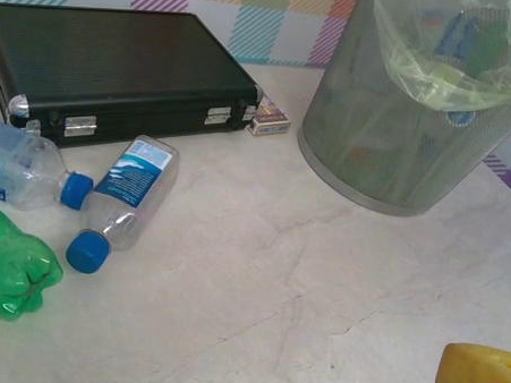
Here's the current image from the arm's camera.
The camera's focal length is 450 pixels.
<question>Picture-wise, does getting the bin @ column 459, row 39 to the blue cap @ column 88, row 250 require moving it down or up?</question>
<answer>down</answer>
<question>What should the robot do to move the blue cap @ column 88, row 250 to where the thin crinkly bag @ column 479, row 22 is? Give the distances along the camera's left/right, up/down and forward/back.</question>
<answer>12.7 in to the right; 7.5 in up; 0.8 in forward</answer>
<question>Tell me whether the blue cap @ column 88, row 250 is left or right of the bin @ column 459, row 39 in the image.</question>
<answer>left</answer>
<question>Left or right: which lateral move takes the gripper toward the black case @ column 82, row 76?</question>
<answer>left</answer>
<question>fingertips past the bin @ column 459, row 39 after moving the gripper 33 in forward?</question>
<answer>yes</answer>
